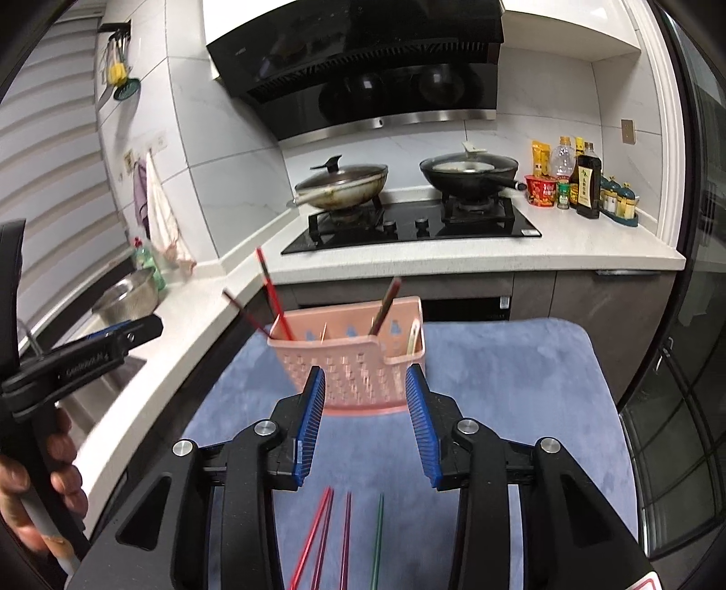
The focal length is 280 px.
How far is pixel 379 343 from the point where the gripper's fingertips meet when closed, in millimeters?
176

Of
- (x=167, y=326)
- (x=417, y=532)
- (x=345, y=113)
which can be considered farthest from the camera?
(x=345, y=113)

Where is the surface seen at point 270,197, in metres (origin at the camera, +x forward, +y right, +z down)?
(1.035, -0.384, -0.437)

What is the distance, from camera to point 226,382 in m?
0.485

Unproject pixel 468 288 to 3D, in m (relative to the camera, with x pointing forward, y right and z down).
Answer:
(0.666, 0.258, -0.042)

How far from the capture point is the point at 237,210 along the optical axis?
851 mm

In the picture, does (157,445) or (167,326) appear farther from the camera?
(167,326)

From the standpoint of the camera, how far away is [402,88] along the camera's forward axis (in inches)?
30.03

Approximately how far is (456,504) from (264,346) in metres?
0.465

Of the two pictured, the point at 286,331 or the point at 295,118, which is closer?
the point at 286,331

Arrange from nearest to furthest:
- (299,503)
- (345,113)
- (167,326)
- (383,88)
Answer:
(299,503)
(167,326)
(383,88)
(345,113)

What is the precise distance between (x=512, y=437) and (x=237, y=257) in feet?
2.871

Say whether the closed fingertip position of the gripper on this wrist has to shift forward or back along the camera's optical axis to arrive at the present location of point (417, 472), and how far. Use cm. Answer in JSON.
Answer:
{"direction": "forward", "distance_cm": 16.7}

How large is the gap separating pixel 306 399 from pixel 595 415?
41.0 centimetres

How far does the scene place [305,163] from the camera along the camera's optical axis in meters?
1.120

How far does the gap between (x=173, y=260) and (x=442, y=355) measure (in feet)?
2.710

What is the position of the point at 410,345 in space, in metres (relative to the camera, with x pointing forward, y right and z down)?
(0.367, 0.060, 0.053)

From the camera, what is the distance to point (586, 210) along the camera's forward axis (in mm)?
704

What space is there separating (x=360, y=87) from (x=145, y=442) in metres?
1.174

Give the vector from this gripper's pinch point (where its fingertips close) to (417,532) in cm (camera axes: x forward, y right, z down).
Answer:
(10.2, 5.6, 21.3)

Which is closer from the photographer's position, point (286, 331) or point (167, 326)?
point (286, 331)

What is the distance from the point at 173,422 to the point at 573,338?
0.791 meters

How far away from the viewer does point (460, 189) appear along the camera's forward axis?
741 mm

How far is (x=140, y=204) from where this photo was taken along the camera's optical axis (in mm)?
645

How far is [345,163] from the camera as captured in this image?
43.03 inches

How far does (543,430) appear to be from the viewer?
11.49 inches

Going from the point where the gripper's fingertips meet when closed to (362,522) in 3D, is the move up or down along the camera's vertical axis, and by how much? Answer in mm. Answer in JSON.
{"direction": "down", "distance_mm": 212}
